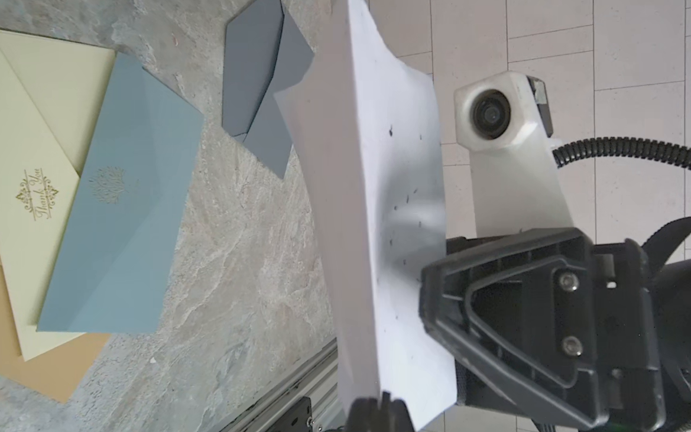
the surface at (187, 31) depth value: 0.430 m
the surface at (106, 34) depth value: 0.357 m
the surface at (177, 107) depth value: 0.420 m
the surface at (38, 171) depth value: 0.319 m
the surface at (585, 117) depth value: 0.599 m
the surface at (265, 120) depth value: 0.541 m
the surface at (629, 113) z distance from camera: 0.570 m
